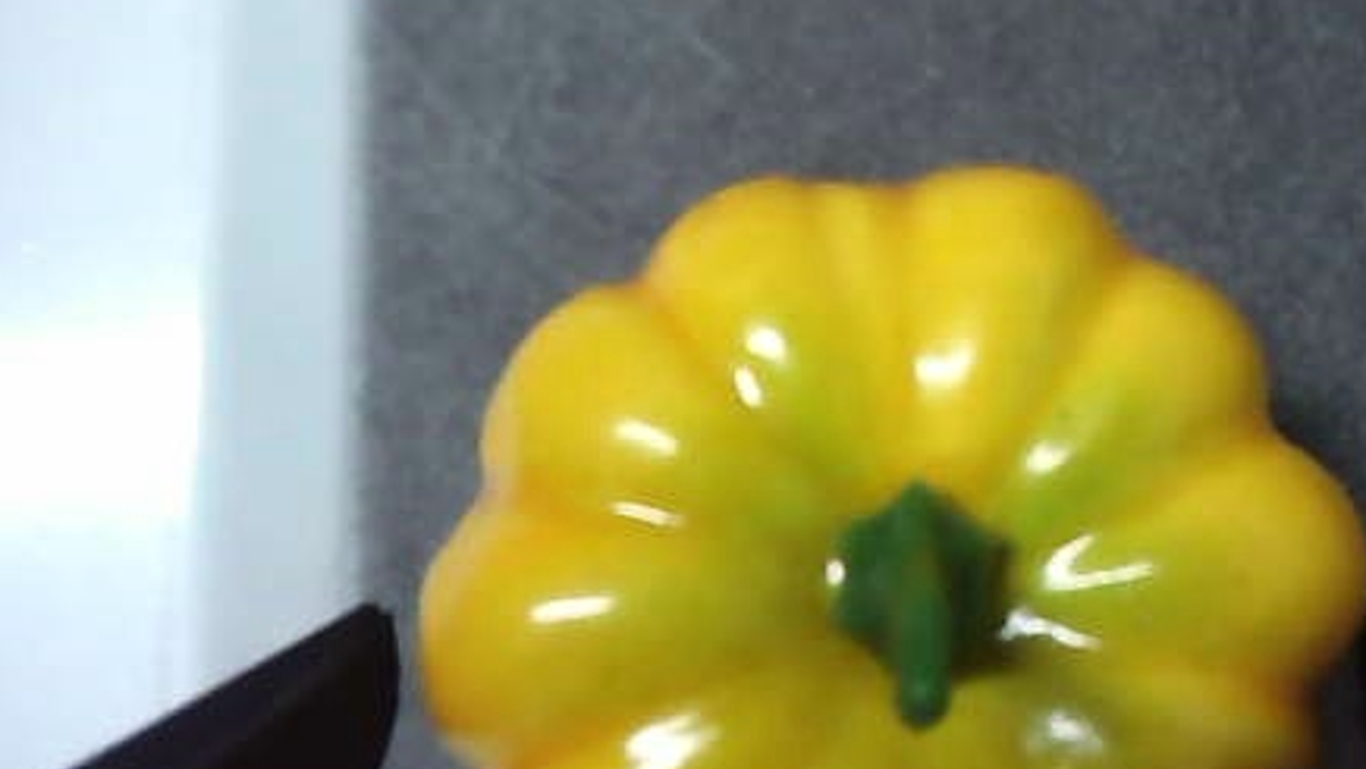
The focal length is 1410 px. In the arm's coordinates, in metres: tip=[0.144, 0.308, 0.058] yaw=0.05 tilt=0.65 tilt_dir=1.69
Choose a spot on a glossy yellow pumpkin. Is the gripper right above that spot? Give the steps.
Glossy yellow pumpkin: pixel (883, 613)
Going straight down, the gripper lands at: (887, 649)
Offset right in the image ≈ 0.000 m
Offset up in the image ≈ 0.002 m
Image right, in the arm's axes = (cos(yaw), sin(yaw)) = (cos(0.05), sin(0.05)) = (0.999, 0.050)
Image up, in the arm's axes = (-sin(yaw), cos(yaw)) = (-0.050, 0.999)
Move = offset right × image right + offset up × image up = 0.000 × (0.999, 0.050) + 0.002 × (-0.050, 0.999) = (0.000, 0.002) m
Target = tip + move = (0.144, 0.308) + (0.000, 0.002) = (0.144, 0.310) m
Distance to move = √(0.000² + 0.002²) = 0.002 m
Lined up (within 0.02 m)? 0.002 < 0.02, so yes
